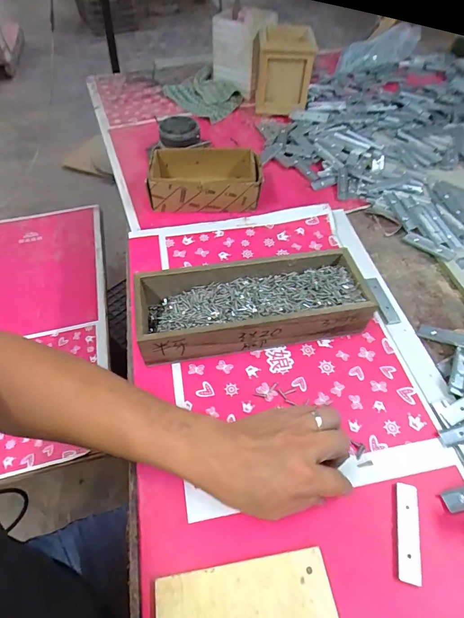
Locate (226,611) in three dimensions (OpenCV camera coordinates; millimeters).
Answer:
(-4, 248, 292)

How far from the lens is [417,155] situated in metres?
0.708

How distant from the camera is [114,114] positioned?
810 mm

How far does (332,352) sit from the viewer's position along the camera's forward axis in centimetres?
45.6

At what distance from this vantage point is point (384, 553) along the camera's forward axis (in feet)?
1.053

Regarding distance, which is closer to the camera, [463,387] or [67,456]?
[463,387]

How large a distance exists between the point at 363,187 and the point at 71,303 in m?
0.782

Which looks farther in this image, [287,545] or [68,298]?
[68,298]

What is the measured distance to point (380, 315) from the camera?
0.486 m

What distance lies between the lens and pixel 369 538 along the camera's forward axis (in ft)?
1.075

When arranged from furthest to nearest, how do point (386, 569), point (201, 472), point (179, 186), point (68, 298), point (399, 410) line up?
point (68, 298) → point (179, 186) → point (399, 410) → point (386, 569) → point (201, 472)

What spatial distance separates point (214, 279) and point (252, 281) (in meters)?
0.050

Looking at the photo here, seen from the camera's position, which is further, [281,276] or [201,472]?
[281,276]

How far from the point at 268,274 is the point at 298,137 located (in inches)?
16.04

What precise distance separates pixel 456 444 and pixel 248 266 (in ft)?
1.006

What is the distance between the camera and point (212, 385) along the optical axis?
423 mm

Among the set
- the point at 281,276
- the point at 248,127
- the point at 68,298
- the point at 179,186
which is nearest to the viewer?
the point at 281,276

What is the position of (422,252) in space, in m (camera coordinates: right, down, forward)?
(0.304, -0.090, 0.570)

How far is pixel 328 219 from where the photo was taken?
588 millimetres

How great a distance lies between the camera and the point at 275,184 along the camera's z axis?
0.699 m

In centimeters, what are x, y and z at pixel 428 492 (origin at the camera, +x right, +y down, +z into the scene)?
(19.5, 18.3, 35.4)

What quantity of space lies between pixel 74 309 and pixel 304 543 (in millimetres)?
859

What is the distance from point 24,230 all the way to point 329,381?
3.106 feet
